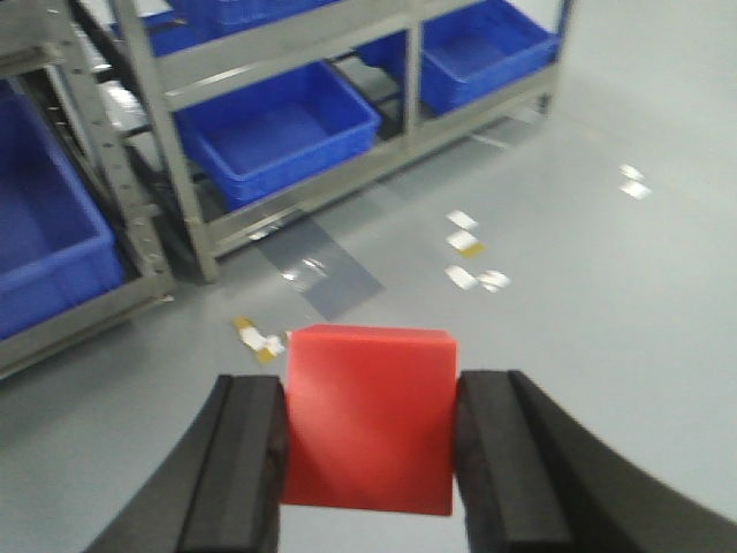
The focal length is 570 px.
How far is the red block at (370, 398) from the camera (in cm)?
10.5
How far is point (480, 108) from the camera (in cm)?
178.1
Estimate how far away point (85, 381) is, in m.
1.269
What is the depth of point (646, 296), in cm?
116.5
